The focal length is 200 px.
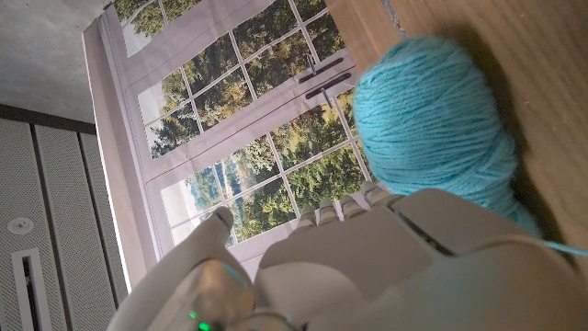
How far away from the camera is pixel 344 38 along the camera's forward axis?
52.7 cm

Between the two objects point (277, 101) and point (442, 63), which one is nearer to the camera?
point (442, 63)

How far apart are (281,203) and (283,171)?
0.081 m

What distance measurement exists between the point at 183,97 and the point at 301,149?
17.20 inches

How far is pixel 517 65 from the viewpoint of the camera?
140 millimetres

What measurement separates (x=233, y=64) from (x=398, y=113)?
0.589 meters

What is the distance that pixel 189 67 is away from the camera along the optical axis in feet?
2.216

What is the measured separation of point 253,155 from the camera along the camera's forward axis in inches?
23.28

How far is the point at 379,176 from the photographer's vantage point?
0.672 feet

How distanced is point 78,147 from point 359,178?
171.5 cm

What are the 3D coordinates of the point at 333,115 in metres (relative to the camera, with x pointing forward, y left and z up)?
(0.539, -0.115, 0.134)

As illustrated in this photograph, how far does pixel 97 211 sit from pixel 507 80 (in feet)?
5.825

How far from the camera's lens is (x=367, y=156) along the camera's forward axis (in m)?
0.210

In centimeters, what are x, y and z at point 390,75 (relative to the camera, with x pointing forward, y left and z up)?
(16.7, -8.3, 7.1)

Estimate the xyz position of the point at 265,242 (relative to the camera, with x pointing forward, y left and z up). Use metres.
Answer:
(0.563, 0.065, -0.181)

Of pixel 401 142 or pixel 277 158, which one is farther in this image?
pixel 277 158

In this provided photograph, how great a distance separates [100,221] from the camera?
1261 millimetres

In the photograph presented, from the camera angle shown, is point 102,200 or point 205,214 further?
point 102,200

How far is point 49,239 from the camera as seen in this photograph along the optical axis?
40.82 inches

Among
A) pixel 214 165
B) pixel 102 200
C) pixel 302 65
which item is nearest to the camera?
pixel 302 65

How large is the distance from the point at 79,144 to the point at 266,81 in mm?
1469

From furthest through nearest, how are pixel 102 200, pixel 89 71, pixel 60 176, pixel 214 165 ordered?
pixel 102 200 > pixel 60 176 > pixel 89 71 > pixel 214 165

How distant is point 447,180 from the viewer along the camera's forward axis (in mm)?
161
